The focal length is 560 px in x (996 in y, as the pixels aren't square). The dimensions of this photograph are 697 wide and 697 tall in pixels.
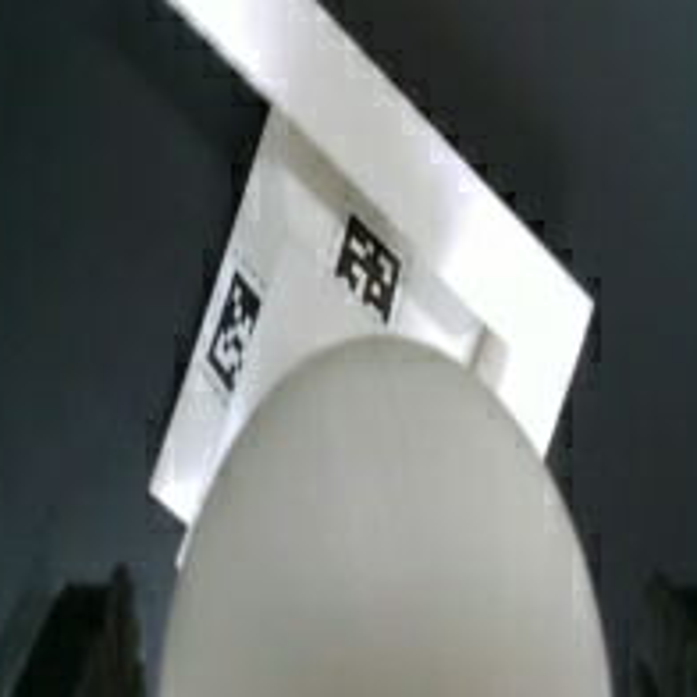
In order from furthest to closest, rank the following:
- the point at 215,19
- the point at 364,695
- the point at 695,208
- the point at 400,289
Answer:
the point at 695,208
the point at 400,289
the point at 215,19
the point at 364,695

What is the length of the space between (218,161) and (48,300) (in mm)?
64

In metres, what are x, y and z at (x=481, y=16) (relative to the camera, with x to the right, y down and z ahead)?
(0.047, -0.066, 0.197)

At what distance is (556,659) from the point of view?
6.7 cm

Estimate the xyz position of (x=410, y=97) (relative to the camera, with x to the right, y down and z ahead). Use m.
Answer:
(0.022, -0.050, 0.197)

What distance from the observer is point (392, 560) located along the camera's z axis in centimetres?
6.7

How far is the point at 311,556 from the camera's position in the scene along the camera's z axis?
0.223 ft

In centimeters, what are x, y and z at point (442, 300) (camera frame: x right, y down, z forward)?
(3.2, -0.9, 19.2)

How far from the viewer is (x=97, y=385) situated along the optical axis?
0.196 meters

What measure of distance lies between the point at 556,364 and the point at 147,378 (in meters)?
0.138

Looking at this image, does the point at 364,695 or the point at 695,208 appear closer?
the point at 364,695

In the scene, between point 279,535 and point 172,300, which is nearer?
point 279,535

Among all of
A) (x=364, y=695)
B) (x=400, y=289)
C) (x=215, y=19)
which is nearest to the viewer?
(x=364, y=695)

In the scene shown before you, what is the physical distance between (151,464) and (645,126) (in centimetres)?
19.1

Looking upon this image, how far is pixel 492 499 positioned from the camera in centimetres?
6.9

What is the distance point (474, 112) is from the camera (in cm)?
19.9

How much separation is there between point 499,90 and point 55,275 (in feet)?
0.519

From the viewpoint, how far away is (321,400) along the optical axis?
0.072m

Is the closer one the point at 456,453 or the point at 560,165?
the point at 456,453

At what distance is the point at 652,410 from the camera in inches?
8.44

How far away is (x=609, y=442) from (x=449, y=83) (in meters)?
0.098

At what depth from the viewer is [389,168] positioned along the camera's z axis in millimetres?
168
